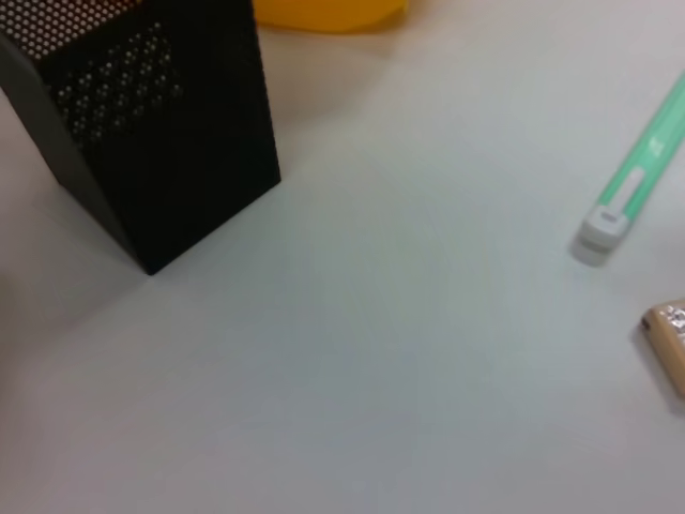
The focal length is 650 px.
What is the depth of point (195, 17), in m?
0.20
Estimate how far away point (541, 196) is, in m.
0.28
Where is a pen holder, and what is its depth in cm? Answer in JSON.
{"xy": [160, 129], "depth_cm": 21.3}
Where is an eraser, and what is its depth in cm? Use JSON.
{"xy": [670, 333], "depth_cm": 22.7}
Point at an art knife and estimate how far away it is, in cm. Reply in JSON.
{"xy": [638, 176], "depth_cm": 26.3}
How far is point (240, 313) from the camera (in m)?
0.25
